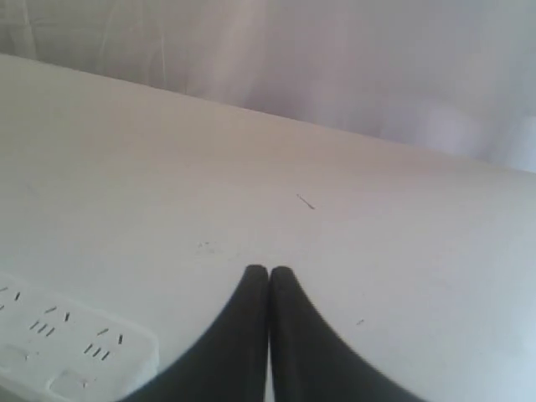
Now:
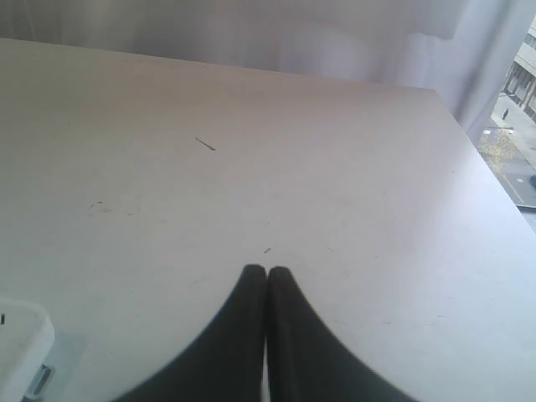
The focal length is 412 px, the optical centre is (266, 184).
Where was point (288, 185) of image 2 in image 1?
[385, 256]
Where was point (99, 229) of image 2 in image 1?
[203, 269]
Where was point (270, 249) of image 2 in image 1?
[362, 321]
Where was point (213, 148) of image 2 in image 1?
[313, 207]
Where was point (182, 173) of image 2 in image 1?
[281, 227]
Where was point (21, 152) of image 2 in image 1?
[146, 186]
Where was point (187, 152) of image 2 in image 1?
[287, 207]
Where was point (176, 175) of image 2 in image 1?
[276, 228]
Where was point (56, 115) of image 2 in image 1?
[177, 157]
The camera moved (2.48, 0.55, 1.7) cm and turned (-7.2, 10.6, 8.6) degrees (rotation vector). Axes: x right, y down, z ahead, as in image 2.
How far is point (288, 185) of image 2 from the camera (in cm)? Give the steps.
In image 1: (385, 256)
Lens distortion: small
With the camera's turn undone = (385, 256) rotated by (7.2, -10.6, -8.6) degrees = (310, 190)
Disparity in x = 310 - 288 = 22 px
Pixels from centre = 310 - 266 = 44 px
Depth = (focal length · move right - pixels from centre · move ahead) / disparity = (412 · 2.48 - 44 · 1.7) / 22 = (1021.76 - 74.8) / 22 = 946.96 / 22 = 43.0 cm
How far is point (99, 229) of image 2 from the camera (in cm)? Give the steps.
In image 1: (203, 269)
Lens distortion: small
With the camera's turn undone = (203, 269) rotated by (7.2, -10.6, -8.6) degrees = (134, 233)
Disparity in x = 134 - 99 = 35 px
Pixels from centre = 134 - 266 = -132 px
Depth = (focal length · move right - pixels from centre · move ahead) / disparity = (412 · 2.48 - (-132) · 1.7) / 35 = (1021.76 - (-224.4)) / 35 = 1246.16 / 35 = 35.6 cm
